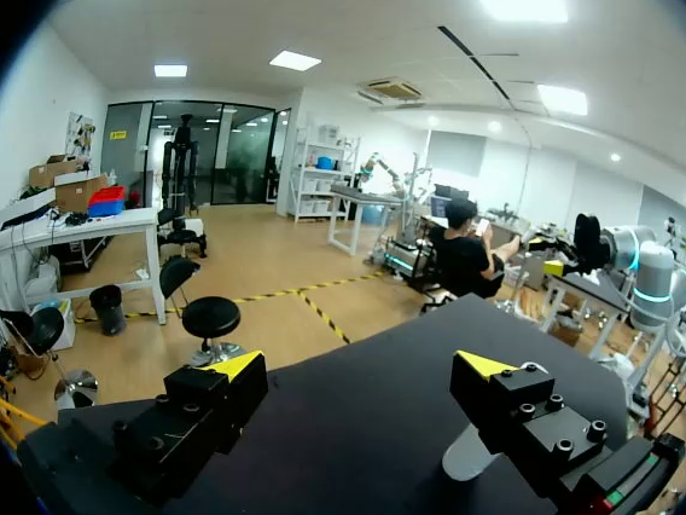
> For this image, determine the depth of the surface at [498, 140]. Tell me briefly.
3.54 metres or so.
> How far into the scene is the surface at [567, 208], counting from the camera? Tell me briefly.
2.70 metres.
> What is the depth value of the surface at [230, 175]? Tell me briefly.
4.85 metres or so.
> Next, the distance between the surface at [498, 140] and the surface at [500, 186]. Tell me briefly.
My estimate is 0.85 metres.
> Estimate how far from the lens the surface at [251, 266] is. Tell me briefly.
Roughly 2.55 metres.
> Calculate the distance from the surface at [230, 175] to the surface at [455, 120]. Tell me briefly.
About 4.48 metres.
> Can you tell if the surface at [500, 186] is more than 9 metres away from the camera? Reply YES or NO.
NO
> does the surface at [455, 120] sit further than 8 metres away from the lens
Reply YES or NO.
NO
